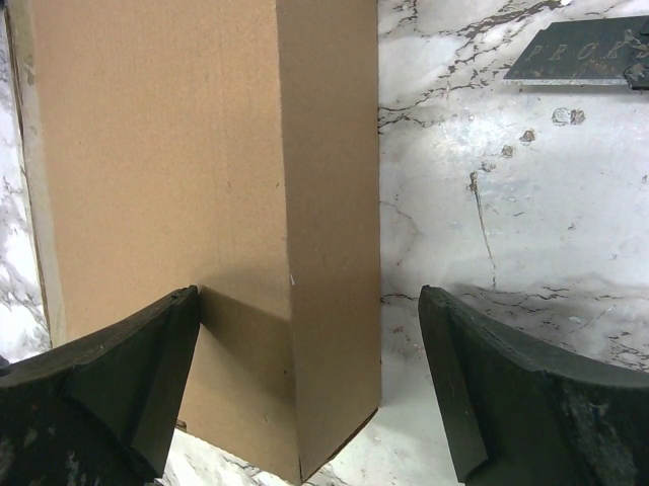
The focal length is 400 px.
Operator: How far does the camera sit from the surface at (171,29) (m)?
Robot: 0.136 meters.
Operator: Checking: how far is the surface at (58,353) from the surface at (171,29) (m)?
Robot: 0.110 meters.
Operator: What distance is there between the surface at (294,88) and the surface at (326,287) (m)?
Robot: 0.064 meters.
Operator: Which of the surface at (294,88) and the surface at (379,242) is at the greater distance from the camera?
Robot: The surface at (379,242).
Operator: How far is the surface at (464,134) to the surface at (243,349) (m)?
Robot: 0.112 meters.
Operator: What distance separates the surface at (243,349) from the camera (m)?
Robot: 0.136 meters.
